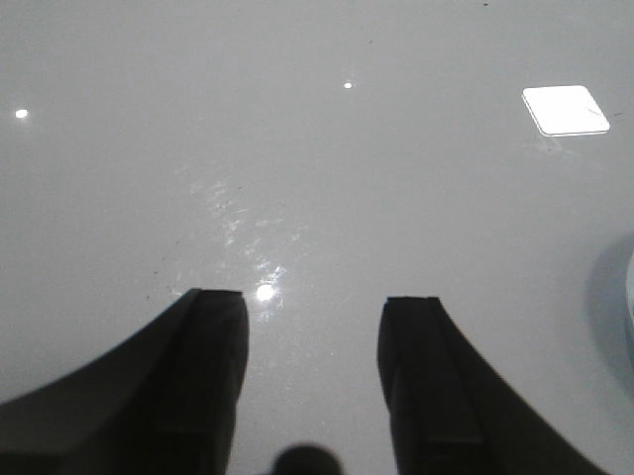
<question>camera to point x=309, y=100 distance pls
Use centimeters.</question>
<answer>About 48.8 cm.</answer>
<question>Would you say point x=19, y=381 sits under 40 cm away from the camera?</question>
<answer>Yes.</answer>
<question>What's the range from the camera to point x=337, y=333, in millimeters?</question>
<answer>It's roughly 329 mm from the lens.</answer>
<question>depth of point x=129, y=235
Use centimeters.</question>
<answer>It's roughly 38.2 cm from the lens.</answer>
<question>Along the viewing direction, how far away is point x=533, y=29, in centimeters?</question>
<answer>About 56.8 cm from the camera.</answer>
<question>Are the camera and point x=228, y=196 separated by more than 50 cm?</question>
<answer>No.</answer>
